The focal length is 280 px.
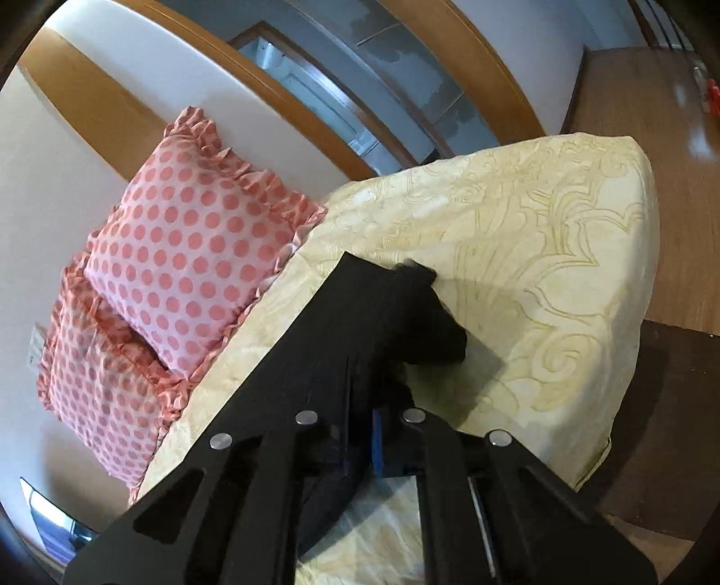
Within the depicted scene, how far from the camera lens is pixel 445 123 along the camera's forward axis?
3.817ft

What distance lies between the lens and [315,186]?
64.3cm

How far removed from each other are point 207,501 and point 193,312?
44.6 cm

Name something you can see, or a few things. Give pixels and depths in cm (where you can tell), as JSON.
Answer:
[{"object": "pants", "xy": [374, 324]}, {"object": "cover", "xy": [540, 252], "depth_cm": 11.5}]

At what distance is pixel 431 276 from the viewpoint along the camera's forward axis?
159 millimetres

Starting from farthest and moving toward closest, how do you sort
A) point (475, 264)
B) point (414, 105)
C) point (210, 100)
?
point (414, 105) → point (210, 100) → point (475, 264)

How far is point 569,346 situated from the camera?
8.3 cm

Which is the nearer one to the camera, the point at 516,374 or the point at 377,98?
the point at 516,374

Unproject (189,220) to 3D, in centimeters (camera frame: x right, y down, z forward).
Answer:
(-28.8, -12.2, 39.3)

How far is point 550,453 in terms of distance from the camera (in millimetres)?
66

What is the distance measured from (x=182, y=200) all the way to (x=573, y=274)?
51.7 cm

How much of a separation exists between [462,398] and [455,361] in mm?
19

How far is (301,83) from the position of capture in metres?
2.490

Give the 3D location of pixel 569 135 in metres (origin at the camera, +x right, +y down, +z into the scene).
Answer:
(0.150, -0.113, 0.131)

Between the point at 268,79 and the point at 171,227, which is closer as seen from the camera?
the point at 171,227

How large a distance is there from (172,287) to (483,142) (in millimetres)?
1569

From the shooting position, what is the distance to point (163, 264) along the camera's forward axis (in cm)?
38.8

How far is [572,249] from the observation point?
0.101m
